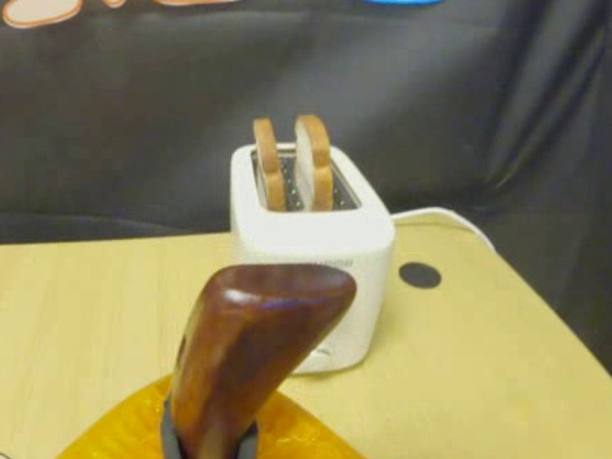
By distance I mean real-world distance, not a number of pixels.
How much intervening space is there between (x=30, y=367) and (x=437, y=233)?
1.811 ft

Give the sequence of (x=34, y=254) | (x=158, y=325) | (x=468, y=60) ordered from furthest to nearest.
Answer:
(x=468, y=60) > (x=34, y=254) > (x=158, y=325)

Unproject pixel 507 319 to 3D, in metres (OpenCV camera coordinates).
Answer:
(0.240, 0.120, 0.469)

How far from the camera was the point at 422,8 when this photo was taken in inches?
22.32

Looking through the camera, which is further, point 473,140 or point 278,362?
point 473,140

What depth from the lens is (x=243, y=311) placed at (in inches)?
3.15

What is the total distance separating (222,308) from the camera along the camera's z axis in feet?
0.266

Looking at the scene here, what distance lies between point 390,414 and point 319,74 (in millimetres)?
504

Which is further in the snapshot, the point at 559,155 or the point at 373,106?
the point at 559,155

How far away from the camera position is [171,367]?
0.381m

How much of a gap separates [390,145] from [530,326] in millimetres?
363

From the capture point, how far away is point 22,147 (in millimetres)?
569

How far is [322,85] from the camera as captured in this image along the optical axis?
0.611 m

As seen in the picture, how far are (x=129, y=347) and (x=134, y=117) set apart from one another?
0.386 metres

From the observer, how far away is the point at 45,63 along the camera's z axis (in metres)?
0.512

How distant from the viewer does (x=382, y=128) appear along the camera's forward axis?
0.642 meters

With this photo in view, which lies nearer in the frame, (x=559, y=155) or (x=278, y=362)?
(x=278, y=362)

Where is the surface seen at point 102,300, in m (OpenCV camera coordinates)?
(-0.226, 0.095, 0.452)

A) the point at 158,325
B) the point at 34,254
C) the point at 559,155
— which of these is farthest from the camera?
the point at 559,155

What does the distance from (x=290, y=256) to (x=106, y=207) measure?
469mm

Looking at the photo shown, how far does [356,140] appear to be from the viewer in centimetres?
64.8

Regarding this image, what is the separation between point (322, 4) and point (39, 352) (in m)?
0.615

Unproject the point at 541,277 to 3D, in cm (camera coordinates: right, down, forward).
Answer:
(49.2, 11.6, 81.2)
